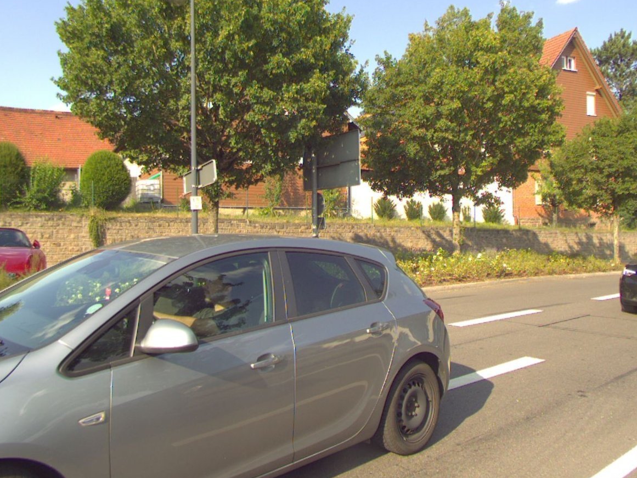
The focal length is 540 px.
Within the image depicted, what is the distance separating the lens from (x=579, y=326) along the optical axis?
9137 mm

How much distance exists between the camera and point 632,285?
425 inches

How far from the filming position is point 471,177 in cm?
1835

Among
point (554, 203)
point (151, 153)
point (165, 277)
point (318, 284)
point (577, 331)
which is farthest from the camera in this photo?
point (554, 203)

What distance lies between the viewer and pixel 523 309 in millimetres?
10989

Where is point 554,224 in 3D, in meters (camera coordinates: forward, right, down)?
(32.76, 13.65, -0.82)

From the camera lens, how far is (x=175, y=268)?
264 centimetres

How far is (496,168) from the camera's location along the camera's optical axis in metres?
19.9

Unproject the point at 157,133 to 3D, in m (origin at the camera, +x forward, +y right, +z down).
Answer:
(12.37, -3.76, -2.35)

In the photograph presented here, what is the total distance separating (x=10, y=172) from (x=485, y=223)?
2408cm

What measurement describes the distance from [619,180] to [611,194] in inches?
62.6

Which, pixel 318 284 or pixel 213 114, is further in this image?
pixel 213 114

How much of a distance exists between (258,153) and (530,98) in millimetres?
8633

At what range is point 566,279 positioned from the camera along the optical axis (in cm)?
1817

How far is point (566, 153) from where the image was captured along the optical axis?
26.2 m

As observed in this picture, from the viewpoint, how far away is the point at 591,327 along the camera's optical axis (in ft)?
29.9

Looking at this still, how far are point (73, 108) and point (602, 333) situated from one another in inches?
479

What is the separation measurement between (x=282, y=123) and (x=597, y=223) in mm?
28510

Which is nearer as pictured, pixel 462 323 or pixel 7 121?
pixel 462 323

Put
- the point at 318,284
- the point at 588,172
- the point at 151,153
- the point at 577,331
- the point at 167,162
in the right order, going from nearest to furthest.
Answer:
1. the point at 318,284
2. the point at 577,331
3. the point at 151,153
4. the point at 167,162
5. the point at 588,172

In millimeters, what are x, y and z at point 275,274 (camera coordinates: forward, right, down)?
(3091, -246, 191)

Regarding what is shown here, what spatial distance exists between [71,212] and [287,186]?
1138 centimetres

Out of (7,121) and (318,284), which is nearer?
(318,284)
